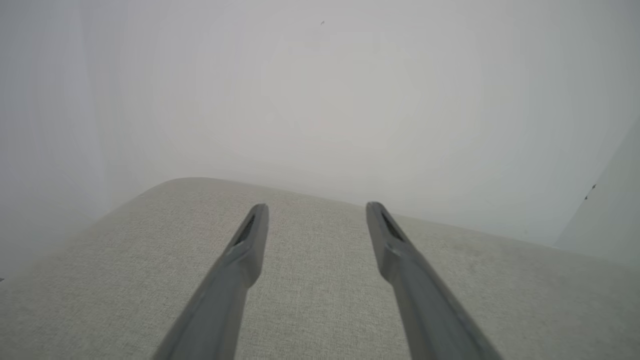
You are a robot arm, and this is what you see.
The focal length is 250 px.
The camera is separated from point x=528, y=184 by 0.632 metres.
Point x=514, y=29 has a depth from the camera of 0.487 metres.
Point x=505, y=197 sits 0.649 metres from the camera.
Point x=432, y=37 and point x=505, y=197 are 0.461 metres apart.
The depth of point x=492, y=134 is 0.580 metres.
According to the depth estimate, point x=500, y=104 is 0.550 metres from the camera.
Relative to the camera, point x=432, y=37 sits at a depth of 0.500 metres.
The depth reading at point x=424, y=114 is 0.566 metres.
